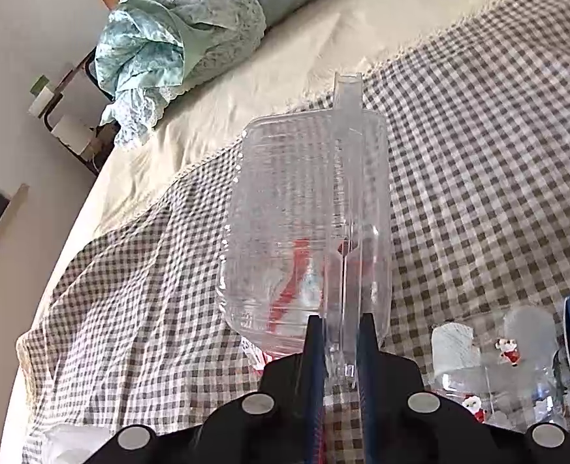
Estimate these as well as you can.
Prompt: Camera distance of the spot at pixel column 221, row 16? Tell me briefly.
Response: Maybe 0.761 m.

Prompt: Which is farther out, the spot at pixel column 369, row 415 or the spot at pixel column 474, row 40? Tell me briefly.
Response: The spot at pixel column 474, row 40, I'd say.

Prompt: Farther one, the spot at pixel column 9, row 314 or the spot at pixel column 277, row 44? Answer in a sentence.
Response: The farther one is the spot at pixel column 9, row 314.

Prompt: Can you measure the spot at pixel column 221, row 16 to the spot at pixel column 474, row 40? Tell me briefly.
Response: Somewhere around 0.570 m.

